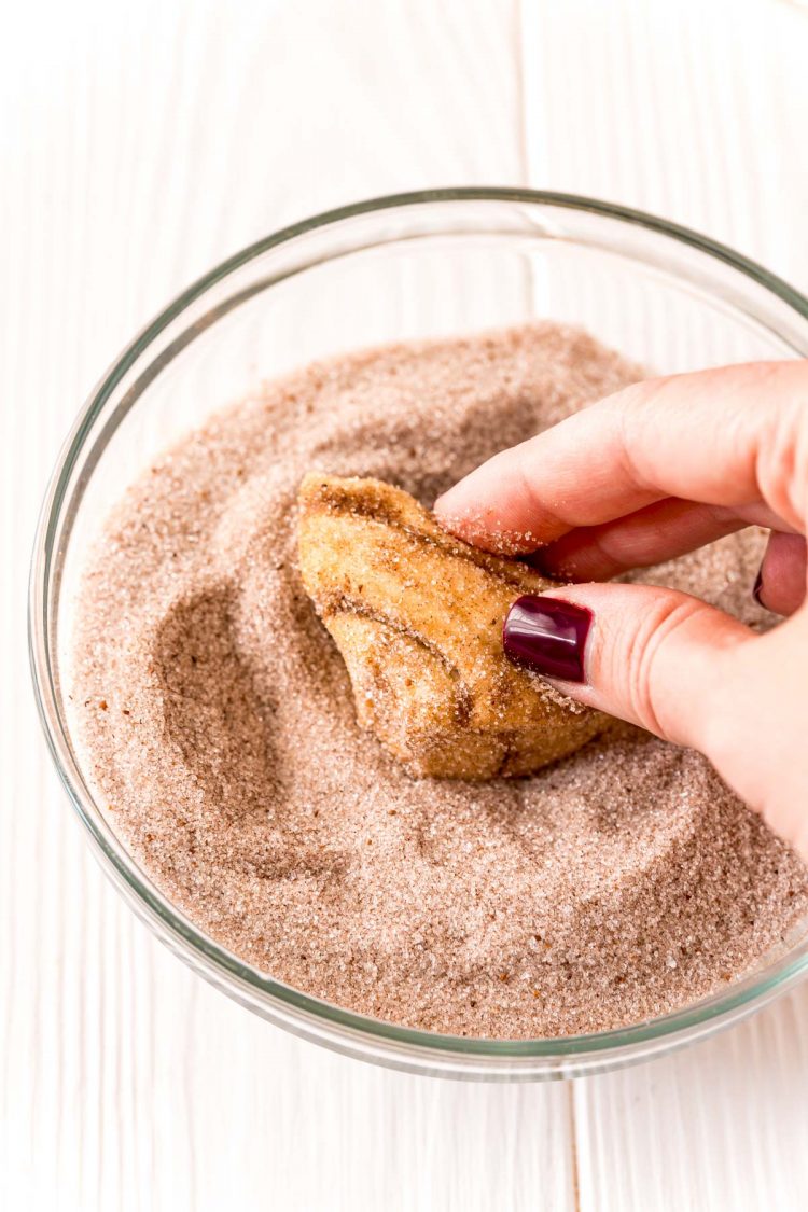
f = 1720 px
<question>Looking at this photo, what's the depth of the dough piece at (428, 637)? No need to be exact.</question>
<answer>approximately 268 millimetres</answer>
